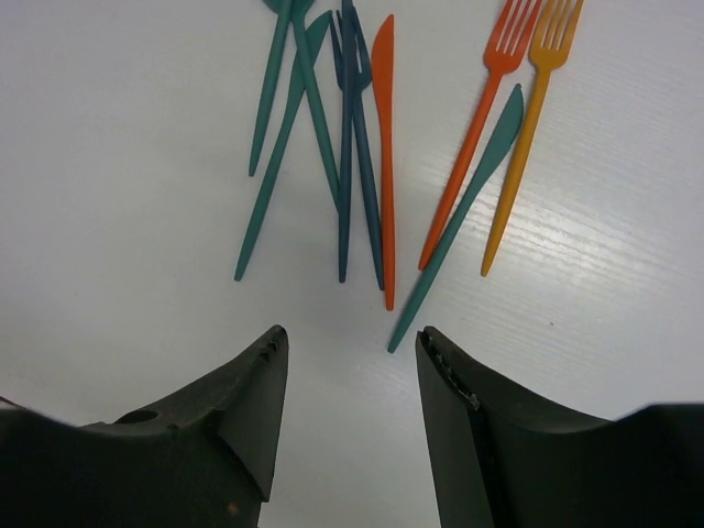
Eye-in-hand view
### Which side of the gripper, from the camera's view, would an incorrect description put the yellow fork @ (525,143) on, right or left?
left

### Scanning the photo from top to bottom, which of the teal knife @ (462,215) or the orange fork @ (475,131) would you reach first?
the orange fork

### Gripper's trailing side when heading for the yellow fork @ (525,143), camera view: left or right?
left

